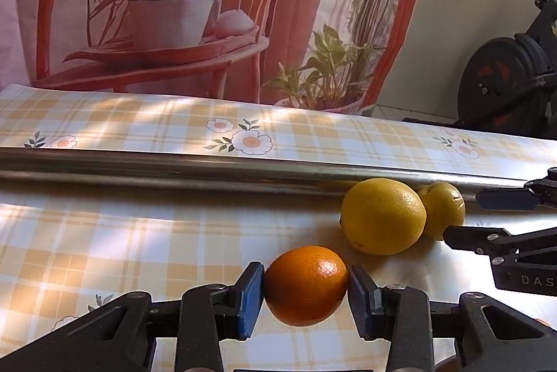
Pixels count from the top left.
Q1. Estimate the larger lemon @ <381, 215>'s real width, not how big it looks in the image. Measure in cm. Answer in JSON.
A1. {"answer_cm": 6.1}

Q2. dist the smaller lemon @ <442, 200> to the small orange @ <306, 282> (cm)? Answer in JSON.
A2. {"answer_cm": 17.3}

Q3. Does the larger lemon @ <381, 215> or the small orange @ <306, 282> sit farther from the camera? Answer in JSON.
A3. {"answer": "larger lemon"}

